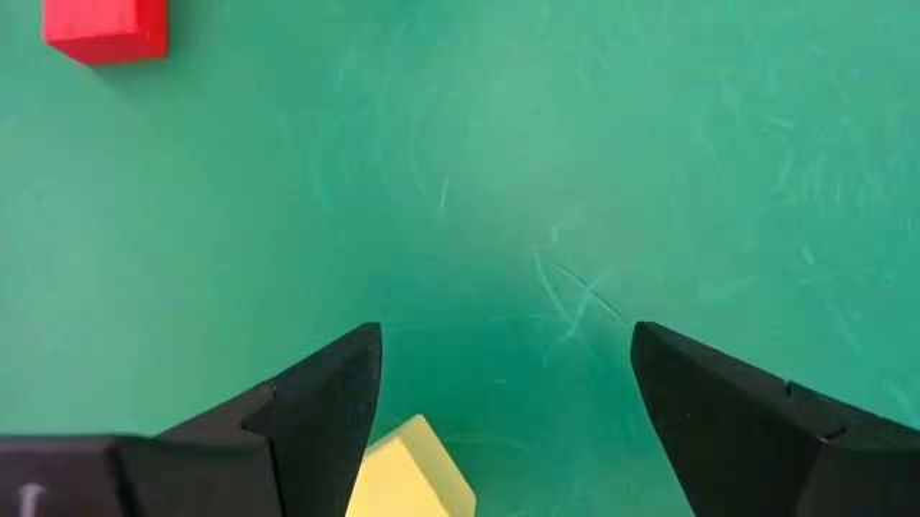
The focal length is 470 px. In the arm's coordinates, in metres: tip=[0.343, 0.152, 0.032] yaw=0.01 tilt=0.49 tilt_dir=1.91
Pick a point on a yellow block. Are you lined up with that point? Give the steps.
Yellow block: pixel (410, 486)
Spot straight below the gripper: (512, 335)
Gap right in the picture: about -0.021 m
Gap up in the picture: about -0.033 m
Picture right, in the arm's axes = (cos(yaw), sin(yaw)) = (cos(0.01), sin(0.01)) = (1.000, 0.010)
Picture up, in the arm's axes = (-sin(yaw), cos(yaw)) = (-0.010, 1.000)
Move = gap right * picture right + gap up * picture up = -0.021 * (1.000, 0.010) + (-0.033) * (-0.010, 1.000) = (-0.021, -0.033) m
New position = tip + move = (0.343, 0.152) + (-0.021, -0.033) = (0.322, 0.119) m
Distance to move = sqrt((-0.021)^2 + (-0.033)^2) = 0.039 m
Lined up (within 0.02 m)? 0.039 >= 0.02, so no
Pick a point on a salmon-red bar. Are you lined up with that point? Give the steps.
Salmon-red bar: pixel (104, 30)
Spot straight below the gripper: (512, 335)
Gap right in the picture: about -0.119 m
Gap up in the picture: about 0.089 m
Picture right, in the arm's axes = (cos(yaw), sin(yaw)) = (cos(0.01), sin(0.01)) = (1.000, 0.010)
Picture up, in the arm's axes = (-sin(yaw), cos(yaw)) = (-0.010, 1.000)
Move = gap right * picture right + gap up * picture up = -0.119 * (1.000, 0.010) + 0.089 * (-0.010, 1.000) = (-0.120, 0.088) m
New position = tip + move = (0.343, 0.152) + (-0.120, 0.088) = (0.223, 0.240) m
Distance to move = sqrt((-0.120)^2 + 0.088^2) = 0.149 m
Lined up (within 0.02 m)? 0.149 >= 0.02, so no
